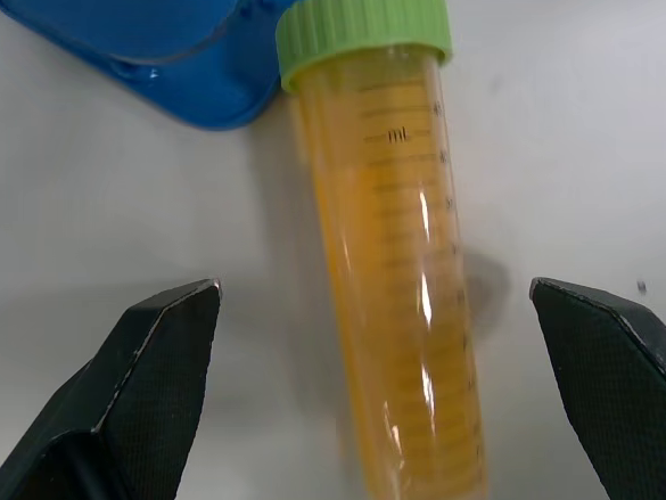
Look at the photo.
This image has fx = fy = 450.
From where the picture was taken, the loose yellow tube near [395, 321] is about 93 millimeters away.
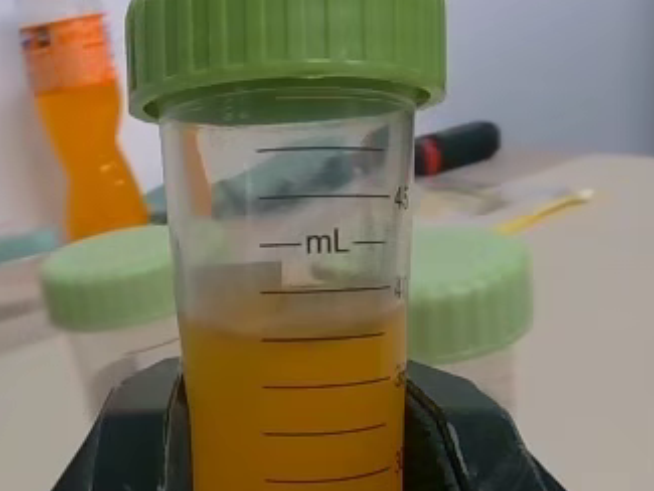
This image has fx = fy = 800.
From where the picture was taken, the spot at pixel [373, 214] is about 83 millimeters away.
